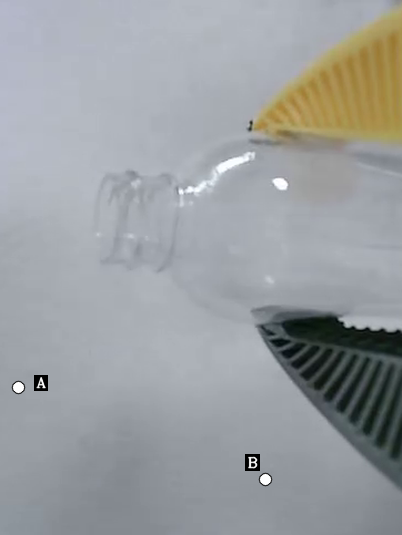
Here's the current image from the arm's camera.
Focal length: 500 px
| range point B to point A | 105 mm |
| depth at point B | 201 mm |
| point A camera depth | 200 mm |
